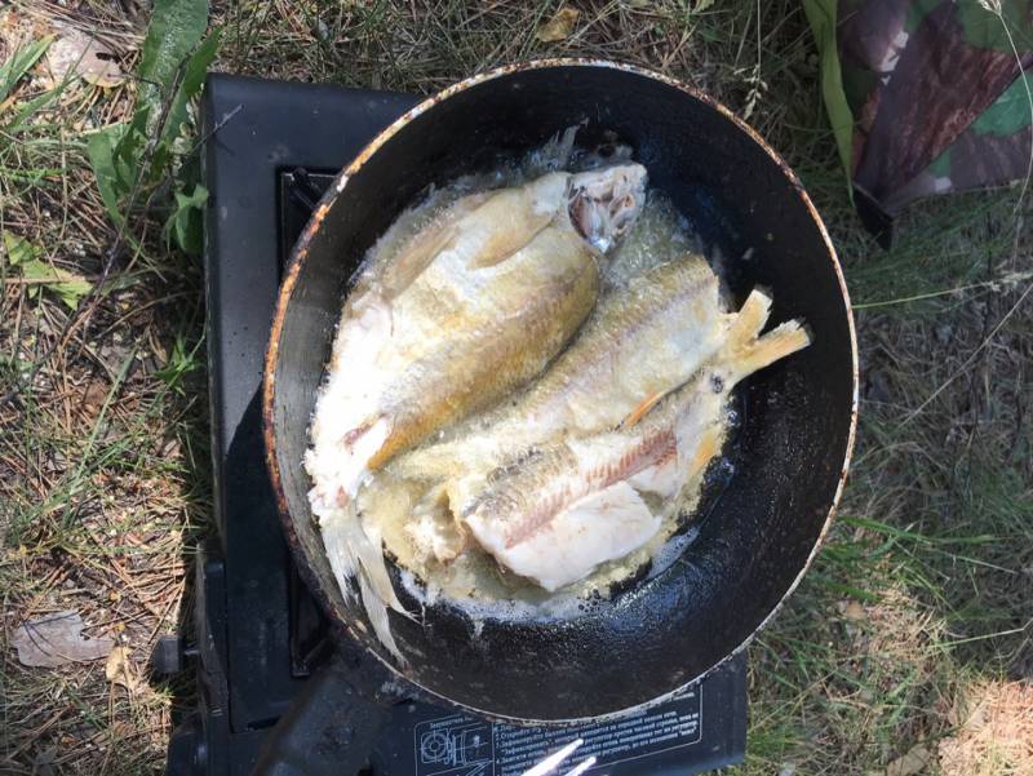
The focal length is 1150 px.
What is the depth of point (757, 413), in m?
0.559
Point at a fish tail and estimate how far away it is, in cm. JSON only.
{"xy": [362, 568], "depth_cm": 46.0}
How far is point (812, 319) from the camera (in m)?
0.524
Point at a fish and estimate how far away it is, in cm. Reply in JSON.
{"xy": [455, 338], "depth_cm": 48.2}
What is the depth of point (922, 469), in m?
0.699
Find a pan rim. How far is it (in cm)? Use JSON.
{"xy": [288, 295], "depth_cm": 41.2}
